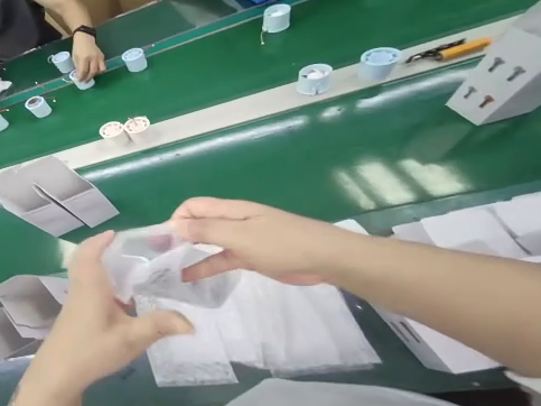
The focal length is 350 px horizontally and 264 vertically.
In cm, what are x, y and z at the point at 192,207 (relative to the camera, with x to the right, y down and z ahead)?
(-5.5, 0.5, 28.9)

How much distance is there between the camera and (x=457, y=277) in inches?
10.66

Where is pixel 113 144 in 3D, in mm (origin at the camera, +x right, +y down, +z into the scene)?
(-317, -172, 737)

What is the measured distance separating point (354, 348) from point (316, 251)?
0.382 m

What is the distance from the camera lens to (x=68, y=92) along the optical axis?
83.5 centimetres

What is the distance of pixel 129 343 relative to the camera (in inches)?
9.43

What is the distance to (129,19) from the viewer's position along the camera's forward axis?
0.995 metres

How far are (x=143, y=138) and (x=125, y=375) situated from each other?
0.596 m

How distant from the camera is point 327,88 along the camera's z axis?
32.15 inches

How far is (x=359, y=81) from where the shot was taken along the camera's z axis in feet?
2.707

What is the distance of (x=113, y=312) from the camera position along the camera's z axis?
0.252 metres

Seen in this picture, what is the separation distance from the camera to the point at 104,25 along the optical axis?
0.934 metres

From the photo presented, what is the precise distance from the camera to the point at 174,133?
778mm

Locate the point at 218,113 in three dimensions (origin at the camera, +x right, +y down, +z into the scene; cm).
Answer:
(-9.7, -25.0, 78.7)

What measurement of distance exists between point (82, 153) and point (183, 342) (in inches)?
21.01

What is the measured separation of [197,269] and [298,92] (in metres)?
0.648
